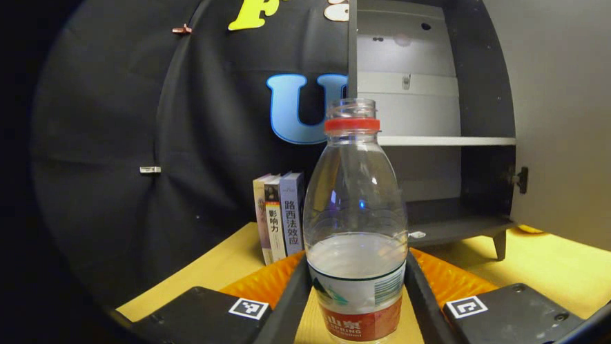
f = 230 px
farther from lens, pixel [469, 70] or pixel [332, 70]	Pixel [332, 70].
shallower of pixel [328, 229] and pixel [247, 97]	Pixel [328, 229].
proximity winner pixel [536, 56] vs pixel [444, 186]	Pixel [536, 56].
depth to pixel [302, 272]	11.7 centimeters.
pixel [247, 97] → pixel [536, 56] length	95.5 centimeters.
